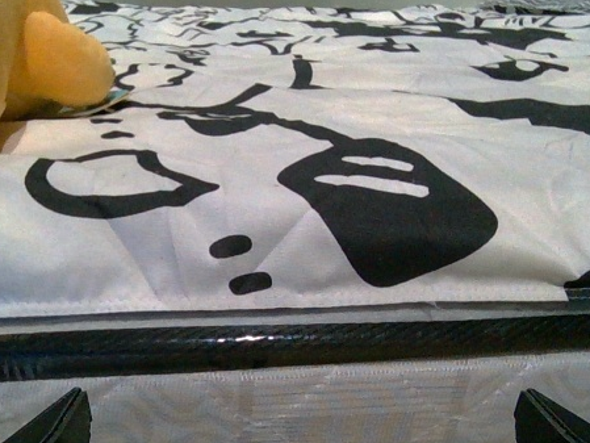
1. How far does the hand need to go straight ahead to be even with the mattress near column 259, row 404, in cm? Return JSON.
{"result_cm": 7.7}
